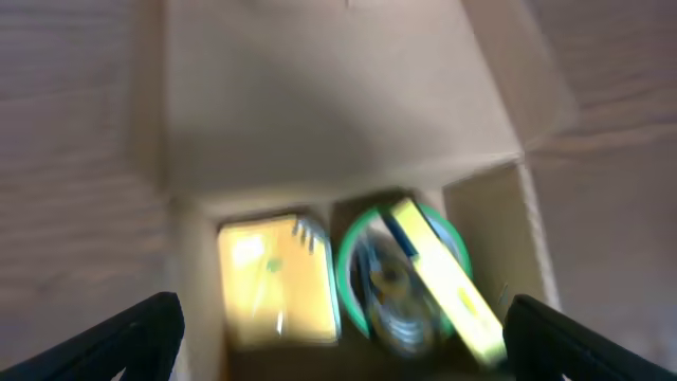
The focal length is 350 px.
You're trying to reach the yellow highlighter located at (438, 269). Move left or right?
=> right
Along the approach direction, how far is the yellow highlighter located at (438, 269) past the fingertips?
=> about 99 mm
